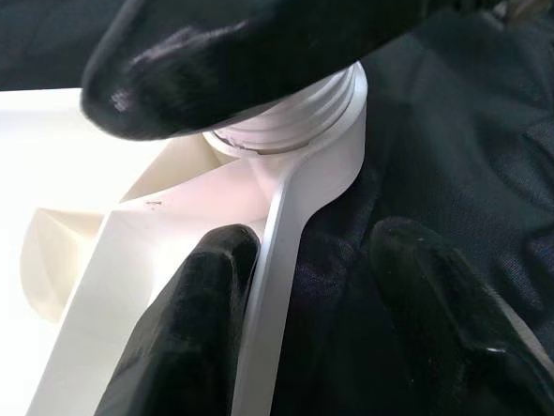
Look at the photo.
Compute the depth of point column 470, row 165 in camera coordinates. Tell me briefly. Depth: 13.1 centimetres.
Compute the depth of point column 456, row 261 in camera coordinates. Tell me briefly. Depth: 7.0 centimetres.
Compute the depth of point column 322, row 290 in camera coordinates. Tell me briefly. Depth: 12.0 centimetres.
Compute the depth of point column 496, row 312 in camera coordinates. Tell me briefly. Depth: 6.1 centimetres.
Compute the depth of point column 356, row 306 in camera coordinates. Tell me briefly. Depth: 11.7 centimetres.
